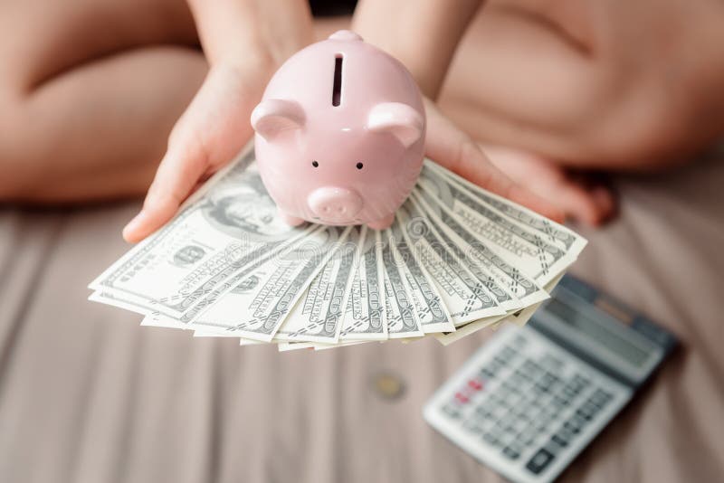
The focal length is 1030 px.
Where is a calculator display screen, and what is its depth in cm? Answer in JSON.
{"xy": [598, 333], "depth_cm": 75.9}
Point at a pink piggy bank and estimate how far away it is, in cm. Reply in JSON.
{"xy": [340, 134], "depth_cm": 53.8}
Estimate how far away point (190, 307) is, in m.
0.566
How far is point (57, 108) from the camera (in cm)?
76.6
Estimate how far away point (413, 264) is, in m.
0.597
